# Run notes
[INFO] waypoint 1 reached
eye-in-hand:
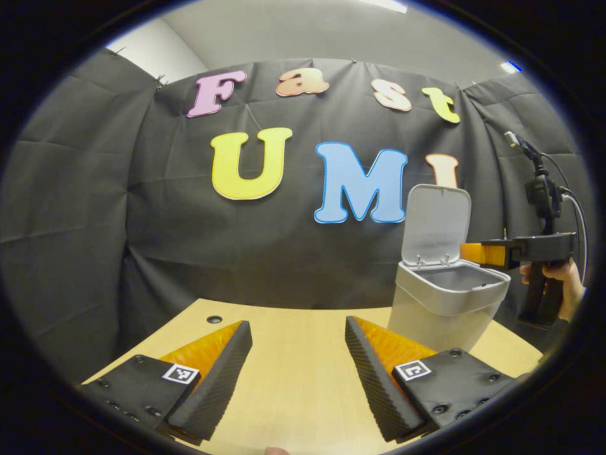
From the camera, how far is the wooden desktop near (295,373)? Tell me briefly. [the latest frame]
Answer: It's roughly 37.2 centimetres from the lens.
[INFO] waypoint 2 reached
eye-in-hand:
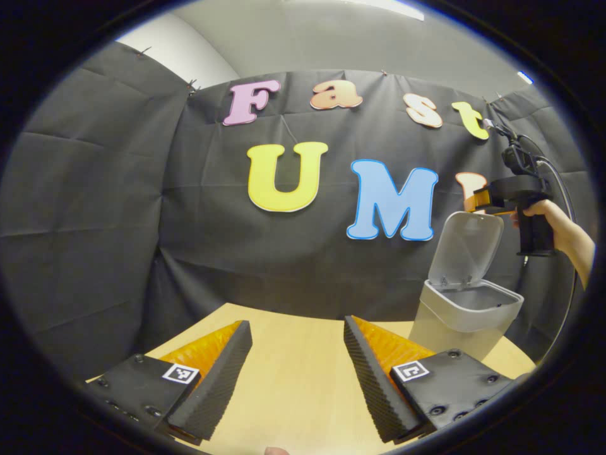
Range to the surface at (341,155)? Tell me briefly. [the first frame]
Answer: Depth: 71.3 centimetres.
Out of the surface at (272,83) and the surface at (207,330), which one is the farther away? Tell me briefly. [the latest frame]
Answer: The surface at (272,83) is more distant.
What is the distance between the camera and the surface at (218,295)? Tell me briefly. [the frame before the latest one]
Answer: About 75.2 centimetres from the camera.
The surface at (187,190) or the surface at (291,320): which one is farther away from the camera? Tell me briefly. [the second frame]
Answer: The surface at (187,190) is the more distant one.
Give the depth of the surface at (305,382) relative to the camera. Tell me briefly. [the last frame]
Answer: 36.5 centimetres from the camera.
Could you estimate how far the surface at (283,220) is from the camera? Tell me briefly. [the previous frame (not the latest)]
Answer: About 72.9 centimetres from the camera.
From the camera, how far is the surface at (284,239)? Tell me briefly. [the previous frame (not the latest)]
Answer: Approximately 73.1 centimetres.
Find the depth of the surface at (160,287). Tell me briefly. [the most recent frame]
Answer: Roughly 86.3 centimetres from the viewpoint.
